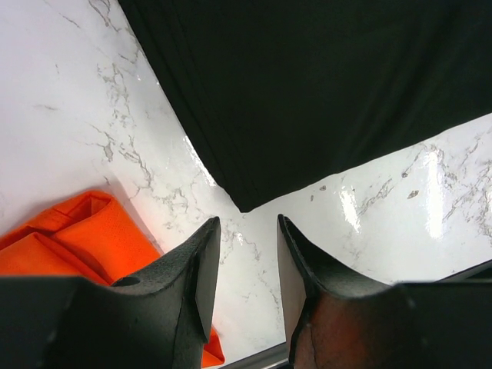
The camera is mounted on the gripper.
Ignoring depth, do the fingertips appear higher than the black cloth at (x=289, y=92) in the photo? no
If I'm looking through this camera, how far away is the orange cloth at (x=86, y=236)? ~19.6 cm
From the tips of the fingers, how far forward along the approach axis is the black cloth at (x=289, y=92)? ~8.5 cm
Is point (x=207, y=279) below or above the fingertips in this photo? below
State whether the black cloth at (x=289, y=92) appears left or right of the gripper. right
